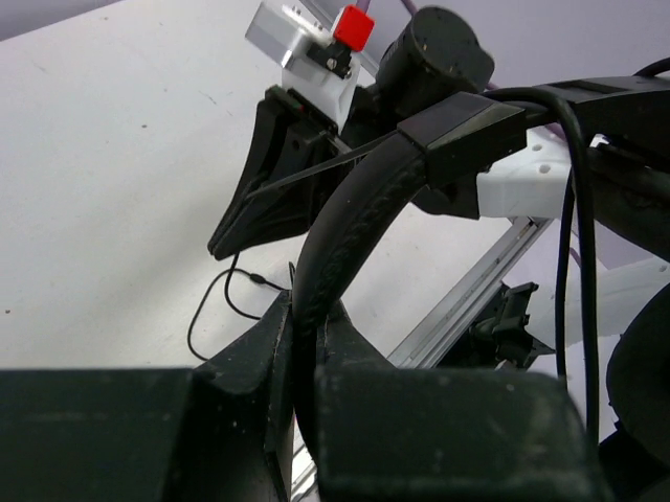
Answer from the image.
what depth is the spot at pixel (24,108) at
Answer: 0.557 m
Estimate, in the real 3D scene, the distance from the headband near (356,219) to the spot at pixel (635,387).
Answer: 0.126 m
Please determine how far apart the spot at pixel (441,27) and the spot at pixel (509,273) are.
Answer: 0.500 m
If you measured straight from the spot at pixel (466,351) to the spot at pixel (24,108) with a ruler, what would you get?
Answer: 0.711 m
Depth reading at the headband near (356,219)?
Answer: 0.098 m
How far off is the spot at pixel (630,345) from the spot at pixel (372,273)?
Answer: 0.468 m
